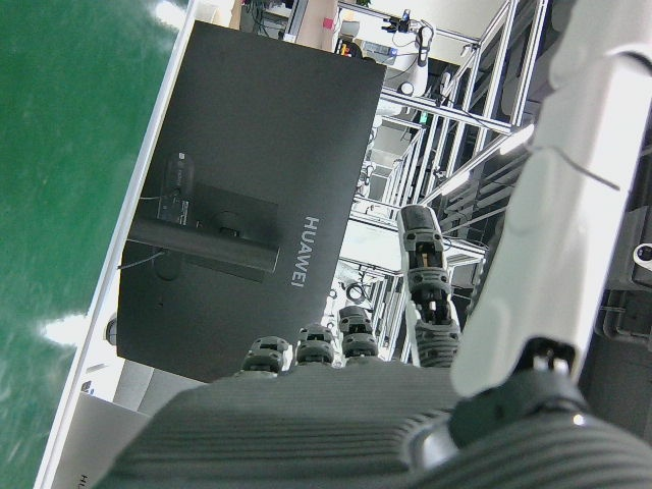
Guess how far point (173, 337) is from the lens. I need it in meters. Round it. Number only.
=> 0.73
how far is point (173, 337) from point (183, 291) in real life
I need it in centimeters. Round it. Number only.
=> 8
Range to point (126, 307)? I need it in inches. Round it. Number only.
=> 29
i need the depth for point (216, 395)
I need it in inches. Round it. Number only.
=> 3
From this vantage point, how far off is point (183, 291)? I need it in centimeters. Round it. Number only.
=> 71
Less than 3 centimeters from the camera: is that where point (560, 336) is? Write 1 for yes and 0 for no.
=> 0
